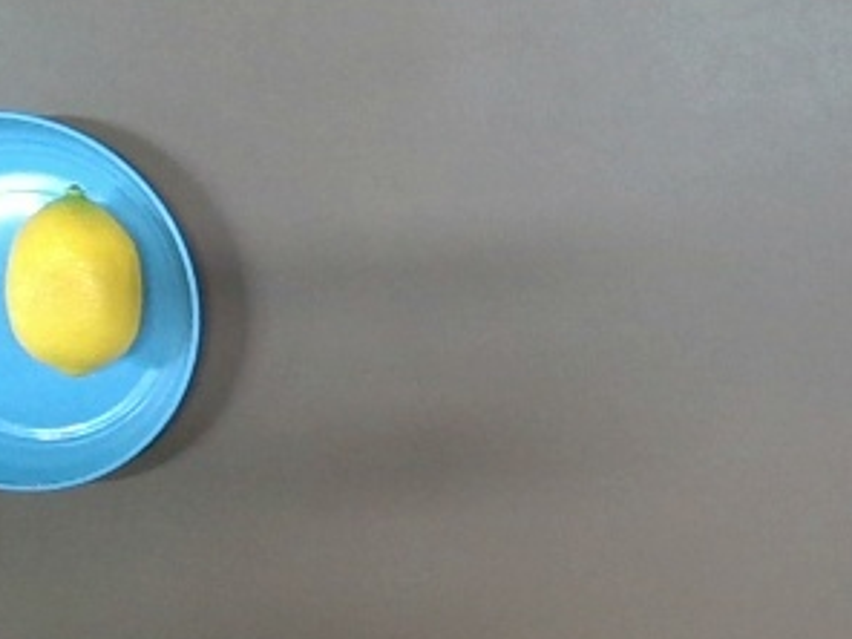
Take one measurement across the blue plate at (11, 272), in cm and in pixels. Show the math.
Actual size ≈ 20.3 cm
Edge pixels: (11, 113), (11, 487)
Apparent size = 487 - 113 = 374 px
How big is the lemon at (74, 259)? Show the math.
Actual size ≈ 9.4 cm
Edge pixels: (74, 188), (74, 375)
Apparent size = 375 - 188 = 187 px
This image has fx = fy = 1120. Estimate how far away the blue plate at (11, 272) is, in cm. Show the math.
Distance from the camera = focal length · actual size / apparent size = 1120 · 20.3 / 374 = 60.8 cm
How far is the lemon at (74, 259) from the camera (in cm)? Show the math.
Distance from the camera = focal length · actual size / apparent size = 1120 · 9.4 / 187 = 56.3 cm
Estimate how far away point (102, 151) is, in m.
0.579
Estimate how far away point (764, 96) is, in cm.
57.5
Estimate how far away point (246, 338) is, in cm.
60.9
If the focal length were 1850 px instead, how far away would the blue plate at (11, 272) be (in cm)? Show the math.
Distance from the camera = focal length · actual size / apparent size = 1850 · 20.3 / 374 = 100.4 cm
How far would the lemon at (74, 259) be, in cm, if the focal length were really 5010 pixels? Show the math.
Distance from the camera = focal length · actual size / apparent size = 5010 · 9.4 / 187 = 251.8 cm
